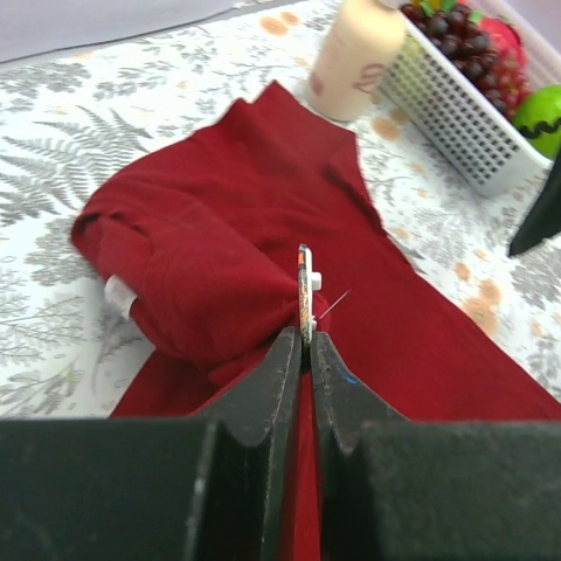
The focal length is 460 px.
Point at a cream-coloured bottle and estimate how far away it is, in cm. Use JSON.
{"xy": [354, 47], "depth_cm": 46.9}
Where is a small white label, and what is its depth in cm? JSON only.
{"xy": [120, 296], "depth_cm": 28.7}
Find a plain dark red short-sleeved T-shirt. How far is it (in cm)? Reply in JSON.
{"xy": [208, 251], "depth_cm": 27.2}
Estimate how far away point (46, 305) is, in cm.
32.1
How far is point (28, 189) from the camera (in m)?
0.358
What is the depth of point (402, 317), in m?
0.438
